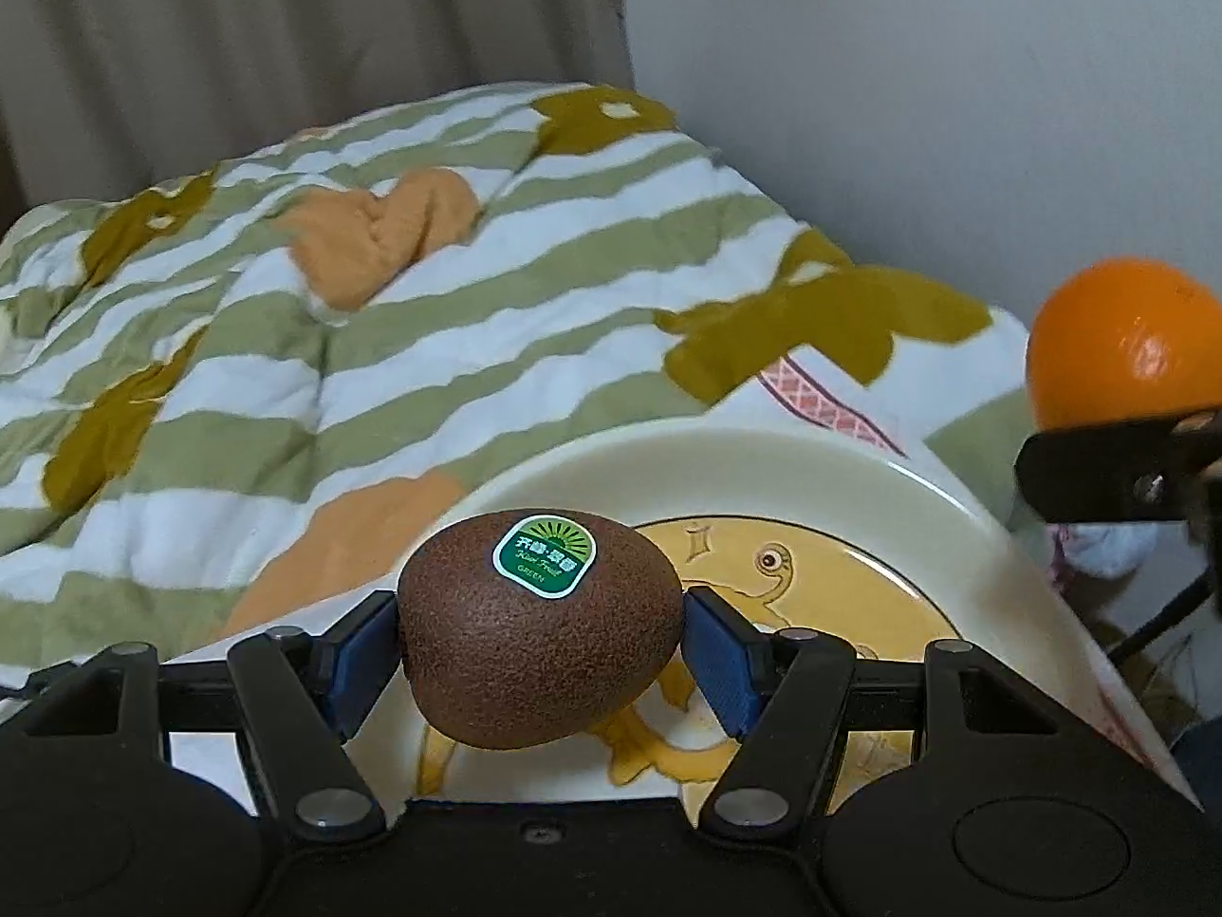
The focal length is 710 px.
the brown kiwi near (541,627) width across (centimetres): 5.6
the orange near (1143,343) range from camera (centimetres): 9.5
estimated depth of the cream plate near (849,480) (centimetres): 20.4
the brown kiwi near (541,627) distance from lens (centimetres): 12.5
